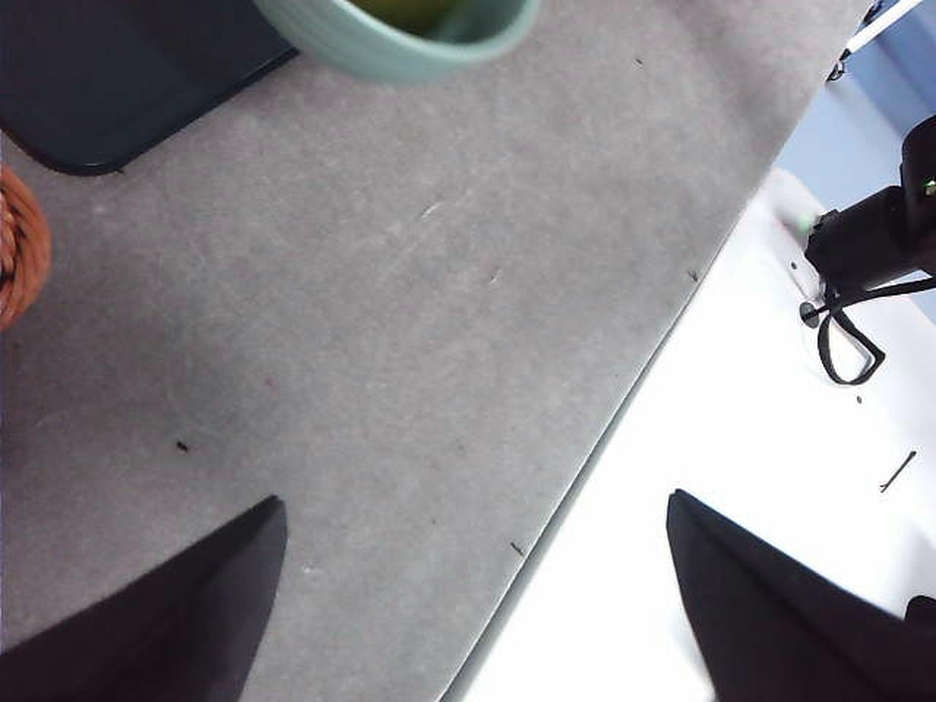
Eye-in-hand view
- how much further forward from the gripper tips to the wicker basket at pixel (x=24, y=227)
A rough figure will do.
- 11cm forward.
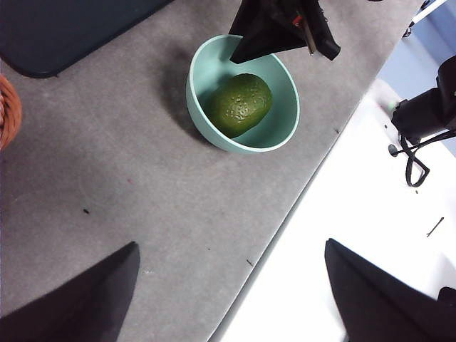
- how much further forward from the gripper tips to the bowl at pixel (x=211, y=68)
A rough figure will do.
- 25cm forward.
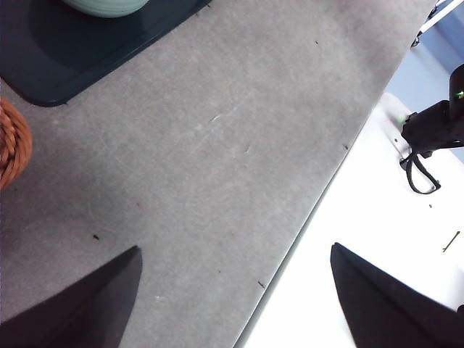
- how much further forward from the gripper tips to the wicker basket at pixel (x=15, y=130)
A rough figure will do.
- 11cm forward.
